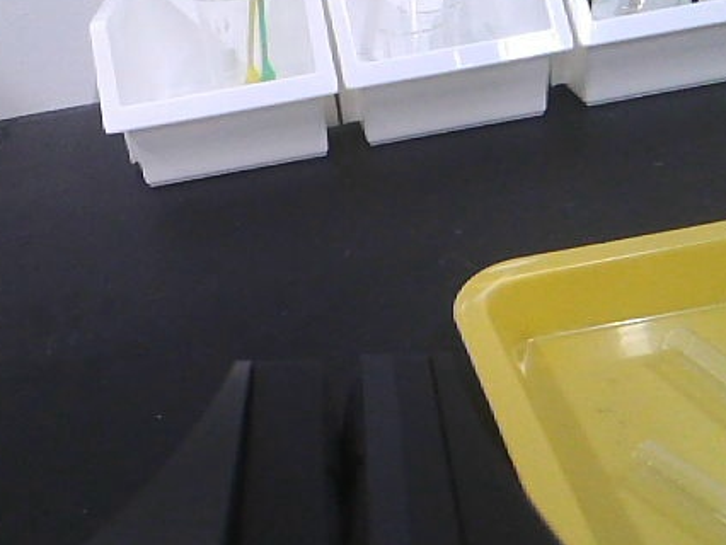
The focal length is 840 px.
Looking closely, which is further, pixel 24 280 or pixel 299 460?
pixel 24 280

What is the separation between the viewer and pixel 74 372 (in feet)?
1.350

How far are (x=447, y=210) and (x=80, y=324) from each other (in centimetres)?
21.6

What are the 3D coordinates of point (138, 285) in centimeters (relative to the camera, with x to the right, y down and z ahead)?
(-12.6, 0.7, 47.2)

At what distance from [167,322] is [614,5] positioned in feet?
1.393

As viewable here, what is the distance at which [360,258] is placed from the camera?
46.7 cm

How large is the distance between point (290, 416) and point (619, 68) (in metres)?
0.539

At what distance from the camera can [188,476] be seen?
8.7 cm

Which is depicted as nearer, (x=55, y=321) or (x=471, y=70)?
(x=55, y=321)

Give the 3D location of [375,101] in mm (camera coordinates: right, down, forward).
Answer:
(9, -116, 564)

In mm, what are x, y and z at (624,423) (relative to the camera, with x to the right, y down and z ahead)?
(102, 59, 341)

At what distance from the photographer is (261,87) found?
535 millimetres

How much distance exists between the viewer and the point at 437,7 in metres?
0.734

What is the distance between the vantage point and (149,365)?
40.8 centimetres

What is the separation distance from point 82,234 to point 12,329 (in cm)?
10.1

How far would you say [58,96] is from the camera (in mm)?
740

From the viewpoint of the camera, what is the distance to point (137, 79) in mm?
581

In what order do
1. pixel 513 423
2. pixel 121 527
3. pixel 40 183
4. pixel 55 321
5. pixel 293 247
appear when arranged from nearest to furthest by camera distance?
pixel 121 527
pixel 513 423
pixel 55 321
pixel 293 247
pixel 40 183

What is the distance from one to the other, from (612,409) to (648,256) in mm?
74

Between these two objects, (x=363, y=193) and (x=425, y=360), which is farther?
(x=363, y=193)

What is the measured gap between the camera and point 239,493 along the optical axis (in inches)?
3.35

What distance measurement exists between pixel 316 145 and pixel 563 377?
276 millimetres

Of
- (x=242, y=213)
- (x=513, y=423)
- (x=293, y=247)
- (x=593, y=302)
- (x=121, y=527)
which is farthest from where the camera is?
(x=242, y=213)
